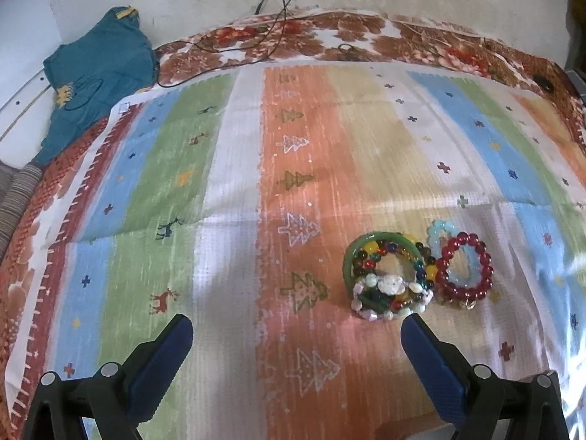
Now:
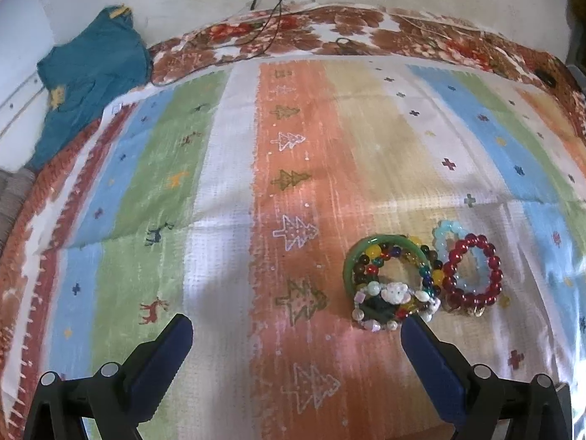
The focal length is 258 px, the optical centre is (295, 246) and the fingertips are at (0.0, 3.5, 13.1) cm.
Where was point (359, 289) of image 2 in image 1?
[358, 281]
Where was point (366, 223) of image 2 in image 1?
[364, 222]
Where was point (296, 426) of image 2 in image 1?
[298, 408]
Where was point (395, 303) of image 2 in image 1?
[390, 294]
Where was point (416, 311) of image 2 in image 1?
[410, 302]
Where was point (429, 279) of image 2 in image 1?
[423, 273]
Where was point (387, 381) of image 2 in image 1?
[384, 367]
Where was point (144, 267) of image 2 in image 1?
[155, 260]
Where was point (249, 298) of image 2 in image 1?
[255, 288]
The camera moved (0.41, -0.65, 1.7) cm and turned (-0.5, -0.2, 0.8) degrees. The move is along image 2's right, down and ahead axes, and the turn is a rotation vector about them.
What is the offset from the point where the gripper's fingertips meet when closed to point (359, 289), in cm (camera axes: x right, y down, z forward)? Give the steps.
In image 1: (358, 281)
Lens distortion: small
With the camera's turn undone = (358, 281) rotated by (0.5, 0.2, -0.8) degrees = (359, 278)
Parallax in y = 278 − 289 = -11 px
Pixels from centre = 278 − 246 = 32 px
Depth = (focal length × move down − pixels from centre × move ahead) / parallax = (258 × (-0.65) − 32 × 1.7) / (-11) = (-167.7 − 54.4) / (-11) = -222.1 / (-11) = 20.2 cm
Right of the camera = (x − centre x) × depth / focal length = (359 − 295) × 20.2 / 258 = 5.0 cm
Down from the camera = (y − centre y) × depth / focal length = (289 − 246) × 20.2 / 258 = 3.4 cm
Offset = (right, down, depth) − fingertips = (5.0, 3.4, 20.2) − (0.0, 3.5, 13.1) = (5.0, -0.1, 7.1) cm
Is that point where the fingertips would close? no
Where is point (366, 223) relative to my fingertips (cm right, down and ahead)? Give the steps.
In image 1: (364, 222)
Lens distortion: small
With the camera's turn undone = (364, 222) rotated by (0.5, 0.2, -0.8) degrees = (365, 219)
Parallax in y = 219 − 223 = -4 px, too small to triangulate
Estimated depth ≈ 22.3 cm
Right of the camera ≈ 6.3 cm
Down from the camera ≈ -2.1 cm
Offset = (right, down, depth) − fingertips = (6.3, -2.1, 22.3) − (0.0, 3.5, 13.1) = (6.3, -5.6, 9.2) cm
Is that point where the fingertips would close? no
